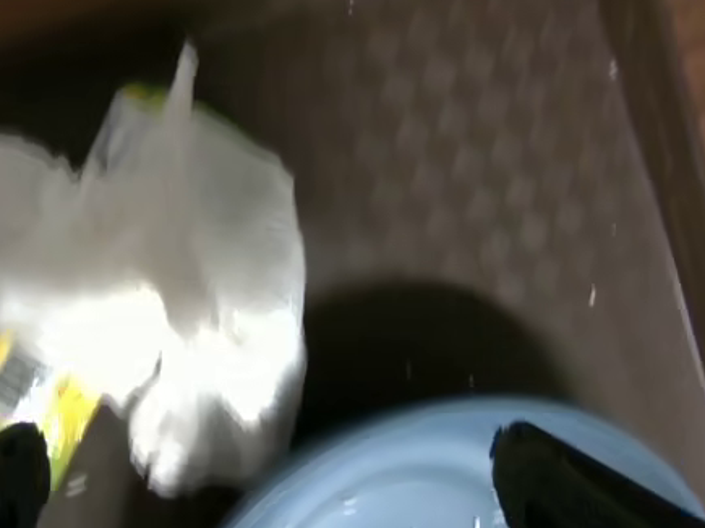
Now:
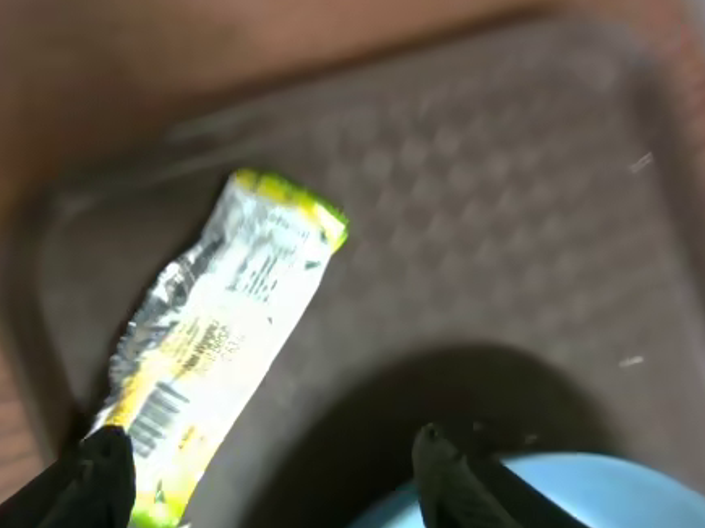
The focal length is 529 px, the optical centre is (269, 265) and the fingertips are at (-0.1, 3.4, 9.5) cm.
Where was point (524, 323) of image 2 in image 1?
[469, 257]
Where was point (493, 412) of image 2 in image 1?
[430, 354]
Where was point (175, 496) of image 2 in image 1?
[58, 443]
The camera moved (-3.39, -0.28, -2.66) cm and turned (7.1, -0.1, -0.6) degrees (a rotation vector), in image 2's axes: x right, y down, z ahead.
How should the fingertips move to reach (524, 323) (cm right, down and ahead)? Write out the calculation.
Match in image 1: (469, 257)
Lens distortion: small
Corrected for the turn = (469, 257) rotated by (-7.1, 0.1, 0.6) degrees = (471, 325)
Shift in x = 471 − 524 = -53 px
Pixels from centre = 471 − 269 = 202 px
Depth = (focal length × move right − pixels from centre × move ahead) ÷ shift = (529 × (-3.39) − 202 × (-2.66)) ÷ (-53) = (-1793.31 − (-537.32)) ÷ (-53) = -1255.99 ÷ (-53) = 23.7 cm
Right of the camera = (x − centre x) × depth ÷ focal length = (524 − 269) × 23.7 ÷ 529 = 11.4 cm
Down from the camera = (y − centre y) × depth ÷ focal length = (323 − 265) × 23.7 ÷ 529 = 2.6 cm
From the fingertips = (right, down, depth) − fingertips = (11.4, 2.6, 23.7) − (-0.1, 3.4, 9.5) = (11.5, -0.8, 14.2) cm
Between the fingers? no
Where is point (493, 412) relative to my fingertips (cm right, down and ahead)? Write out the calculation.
Match in image 1: (430, 354)
Lens distortion: small
Corrected for the turn = (430, 354) rotated by (-7.1, 0.1, 0.6) degrees = (434, 425)
Shift in x = 434 − 493 = -59 px
Pixels from centre = 434 − 269 = 165 px
Depth = (focal length × move right − pixels from centre × move ahead) ÷ shift = (529 × (-3.39) − 165 × (-2.66)) ÷ (-59) = (-1793.31 − (-438.9)) ÷ (-59) = -1354.41 ÷ (-59) = 23.0 cm
Right of the camera = (x − centre x) × depth ÷ focal length = (493 − 269) × 23.0 ÷ 529 = 9.7 cm
Down from the camera = (y − centre y) × depth ÷ focal length = (412 − 265) × 23.0 ÷ 529 = 6.4 cm
From the fingertips = (right, down, depth) − fingertips = (9.7, 6.4, 23.0) − (-0.1, 3.4, 9.5) = (9.8, 3.0, 13.5) cm
Between the fingers? no
